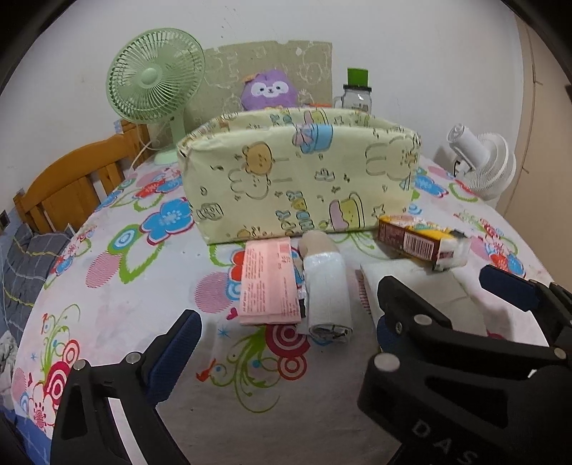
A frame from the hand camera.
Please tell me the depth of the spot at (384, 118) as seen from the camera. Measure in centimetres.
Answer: 58.2 cm from the camera.
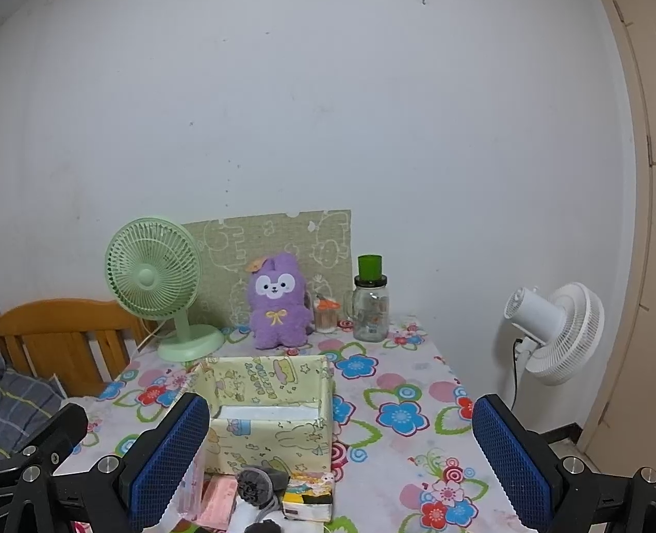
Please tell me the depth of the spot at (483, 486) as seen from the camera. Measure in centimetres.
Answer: 28.3 cm from the camera.
